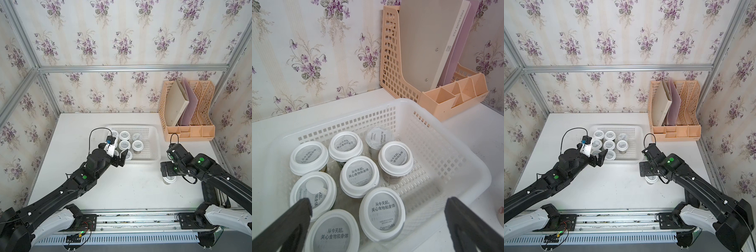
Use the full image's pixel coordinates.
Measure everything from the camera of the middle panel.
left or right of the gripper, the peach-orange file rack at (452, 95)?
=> Right, as far as I can tell.
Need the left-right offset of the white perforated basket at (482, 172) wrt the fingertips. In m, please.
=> Roughly 0.189 m right.
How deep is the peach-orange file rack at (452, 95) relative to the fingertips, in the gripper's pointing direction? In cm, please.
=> 38.0 cm ahead.
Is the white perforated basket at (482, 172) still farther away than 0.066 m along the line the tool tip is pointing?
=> yes
